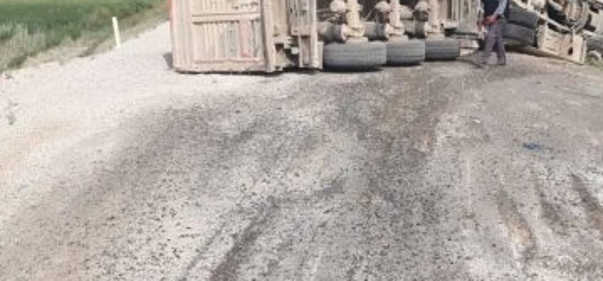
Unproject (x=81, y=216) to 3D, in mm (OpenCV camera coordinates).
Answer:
(-1618, 554, 6698)

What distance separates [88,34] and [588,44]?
19323 mm

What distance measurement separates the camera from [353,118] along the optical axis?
29.7 ft

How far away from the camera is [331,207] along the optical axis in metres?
6.50

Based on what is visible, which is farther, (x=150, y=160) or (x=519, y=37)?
(x=519, y=37)

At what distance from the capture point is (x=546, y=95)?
10.5 m

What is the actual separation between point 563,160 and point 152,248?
3.65m

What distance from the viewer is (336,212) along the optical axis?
6394 mm

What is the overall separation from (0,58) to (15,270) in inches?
702

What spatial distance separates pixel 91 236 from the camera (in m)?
6.28

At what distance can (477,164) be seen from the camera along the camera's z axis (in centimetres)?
744

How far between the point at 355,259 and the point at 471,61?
811 cm

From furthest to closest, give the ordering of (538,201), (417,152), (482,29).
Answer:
(482,29) > (417,152) > (538,201)

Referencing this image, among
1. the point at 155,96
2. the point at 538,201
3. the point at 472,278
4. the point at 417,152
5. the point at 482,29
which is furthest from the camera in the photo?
the point at 482,29

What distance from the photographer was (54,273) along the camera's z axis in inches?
227

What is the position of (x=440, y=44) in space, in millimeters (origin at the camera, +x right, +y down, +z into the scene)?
(2084, -1430, 12986)

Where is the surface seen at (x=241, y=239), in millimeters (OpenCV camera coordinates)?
(-402, 666, 6027)

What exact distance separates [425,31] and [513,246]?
316 inches

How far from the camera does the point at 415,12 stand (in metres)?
13.3

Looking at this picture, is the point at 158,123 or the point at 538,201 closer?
the point at 538,201

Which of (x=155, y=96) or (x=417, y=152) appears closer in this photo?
(x=417, y=152)

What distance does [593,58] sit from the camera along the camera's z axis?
15614 millimetres

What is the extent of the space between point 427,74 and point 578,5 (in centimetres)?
555
